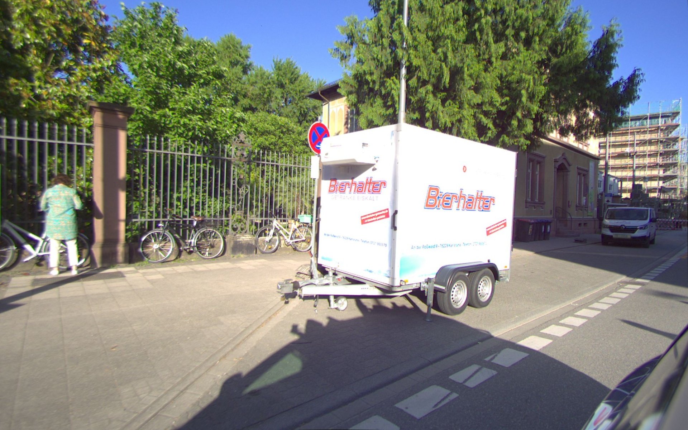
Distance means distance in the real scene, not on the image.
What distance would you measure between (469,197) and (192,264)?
5512 millimetres

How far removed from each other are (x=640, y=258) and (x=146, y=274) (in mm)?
14859

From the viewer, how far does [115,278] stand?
6.01 m

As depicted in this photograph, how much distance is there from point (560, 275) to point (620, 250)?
8305 millimetres

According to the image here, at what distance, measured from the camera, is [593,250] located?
45.6ft

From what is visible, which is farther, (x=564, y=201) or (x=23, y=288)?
(x=564, y=201)

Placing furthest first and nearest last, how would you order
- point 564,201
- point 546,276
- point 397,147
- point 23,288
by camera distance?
point 564,201
point 546,276
point 23,288
point 397,147

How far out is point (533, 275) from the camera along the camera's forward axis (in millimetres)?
8329

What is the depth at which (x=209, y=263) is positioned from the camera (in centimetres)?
751

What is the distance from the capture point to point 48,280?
18.7 feet

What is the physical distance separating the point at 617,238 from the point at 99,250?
2101 cm

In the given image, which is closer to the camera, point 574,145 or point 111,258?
point 111,258

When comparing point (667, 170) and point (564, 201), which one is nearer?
point (564, 201)

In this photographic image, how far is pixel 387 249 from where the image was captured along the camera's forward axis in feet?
15.6

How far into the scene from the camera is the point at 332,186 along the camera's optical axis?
227 inches

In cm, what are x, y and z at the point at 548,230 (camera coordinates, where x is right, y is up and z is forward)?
(1118, -103, 1899)

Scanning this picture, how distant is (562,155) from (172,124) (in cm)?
2256

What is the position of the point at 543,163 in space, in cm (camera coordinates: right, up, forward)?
(1185, 263, 2065)

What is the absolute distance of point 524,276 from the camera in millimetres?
8180

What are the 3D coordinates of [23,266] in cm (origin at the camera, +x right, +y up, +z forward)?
(-568, -96, 640)

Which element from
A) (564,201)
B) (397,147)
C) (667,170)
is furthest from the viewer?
(667,170)

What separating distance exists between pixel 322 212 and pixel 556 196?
2097 cm

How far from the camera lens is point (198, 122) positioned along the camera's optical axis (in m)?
8.56
